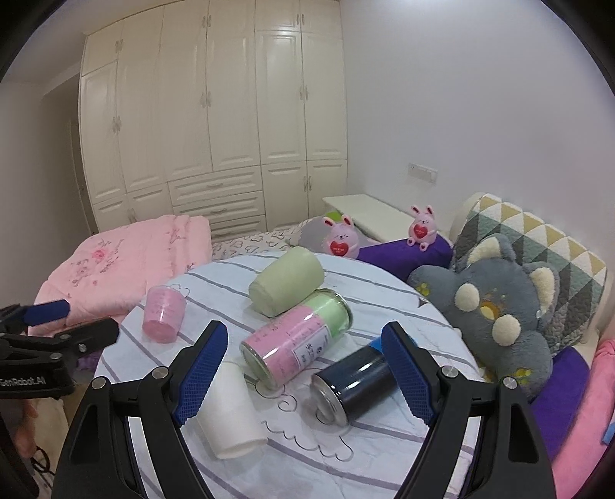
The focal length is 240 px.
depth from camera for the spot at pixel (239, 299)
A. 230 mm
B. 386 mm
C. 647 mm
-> B
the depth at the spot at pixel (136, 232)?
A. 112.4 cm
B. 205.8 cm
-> A
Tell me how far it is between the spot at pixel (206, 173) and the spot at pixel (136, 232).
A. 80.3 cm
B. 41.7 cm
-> A
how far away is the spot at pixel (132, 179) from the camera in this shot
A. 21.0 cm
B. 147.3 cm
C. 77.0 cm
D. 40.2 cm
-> B
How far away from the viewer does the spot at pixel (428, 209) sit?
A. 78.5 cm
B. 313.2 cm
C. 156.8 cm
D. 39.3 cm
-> A
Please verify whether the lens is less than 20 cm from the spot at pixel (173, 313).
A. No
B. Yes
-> A
